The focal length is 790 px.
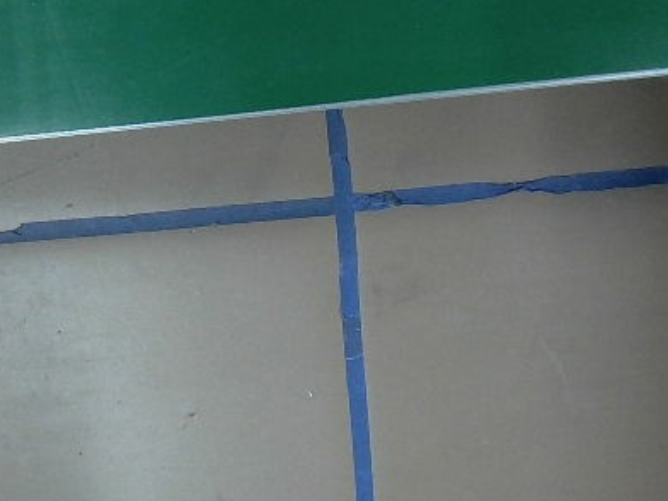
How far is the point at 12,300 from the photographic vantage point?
42.3 centimetres

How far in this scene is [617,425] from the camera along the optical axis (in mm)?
447

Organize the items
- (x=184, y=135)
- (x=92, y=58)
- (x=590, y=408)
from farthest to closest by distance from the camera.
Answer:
(x=590, y=408) > (x=184, y=135) > (x=92, y=58)

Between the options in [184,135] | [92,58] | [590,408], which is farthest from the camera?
[590,408]

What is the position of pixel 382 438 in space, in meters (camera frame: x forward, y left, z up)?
(0.442, -0.027, -0.106)

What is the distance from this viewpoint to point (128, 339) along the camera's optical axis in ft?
1.407

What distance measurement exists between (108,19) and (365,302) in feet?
0.637

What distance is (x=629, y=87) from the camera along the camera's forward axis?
424mm

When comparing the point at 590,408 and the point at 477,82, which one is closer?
the point at 477,82

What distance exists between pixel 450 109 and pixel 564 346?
0.144 metres

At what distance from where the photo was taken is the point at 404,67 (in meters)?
0.347

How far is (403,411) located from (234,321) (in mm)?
107

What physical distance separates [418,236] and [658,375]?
0.156m

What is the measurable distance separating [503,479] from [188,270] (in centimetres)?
21.3

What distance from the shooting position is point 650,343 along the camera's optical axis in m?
0.442

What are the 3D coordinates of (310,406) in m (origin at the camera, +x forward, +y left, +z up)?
(0.438, 0.013, -0.087)

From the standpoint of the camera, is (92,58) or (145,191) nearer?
(92,58)

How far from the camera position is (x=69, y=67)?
342 mm

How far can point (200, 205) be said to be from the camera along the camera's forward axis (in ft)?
1.383

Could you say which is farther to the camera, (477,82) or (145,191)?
(145,191)

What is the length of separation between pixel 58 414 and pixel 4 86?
18.7cm

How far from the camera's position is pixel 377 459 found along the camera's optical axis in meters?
0.444

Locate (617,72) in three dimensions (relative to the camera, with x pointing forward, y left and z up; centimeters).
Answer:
(35.0, -12.1, 7.6)
